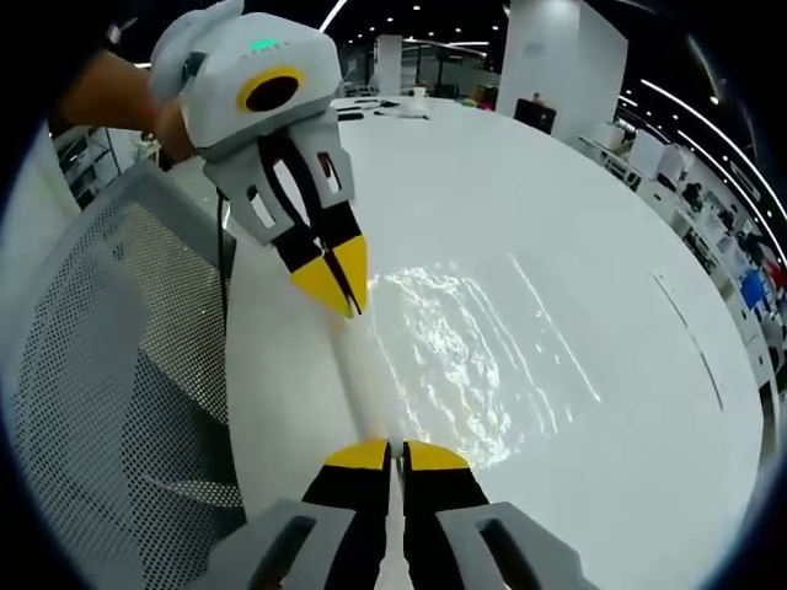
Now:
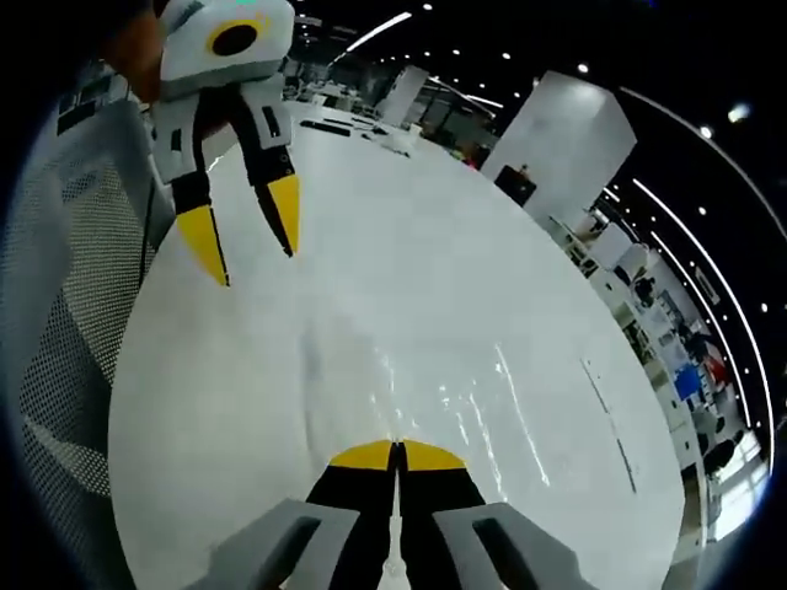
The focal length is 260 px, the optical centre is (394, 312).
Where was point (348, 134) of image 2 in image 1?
[361, 116]
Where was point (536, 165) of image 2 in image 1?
[546, 90]
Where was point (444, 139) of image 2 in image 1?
[447, 92]
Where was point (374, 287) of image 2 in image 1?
[451, 249]
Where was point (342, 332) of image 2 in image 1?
[438, 298]
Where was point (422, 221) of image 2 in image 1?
[468, 176]
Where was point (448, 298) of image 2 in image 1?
[519, 241]
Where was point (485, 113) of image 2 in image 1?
[475, 55]
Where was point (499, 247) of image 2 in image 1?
[546, 181]
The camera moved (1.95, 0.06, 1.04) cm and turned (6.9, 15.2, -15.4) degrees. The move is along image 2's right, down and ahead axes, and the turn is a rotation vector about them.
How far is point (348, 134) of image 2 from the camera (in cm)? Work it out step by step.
Same point in image 1: (361, 116)
Lens distortion: too large to triangulate
Depth by eye ≈ 66.0 cm
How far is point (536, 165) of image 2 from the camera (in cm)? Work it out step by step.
Same point in image 1: (546, 90)
Lens distortion: too large to triangulate
Depth by eye ≈ 185.0 cm
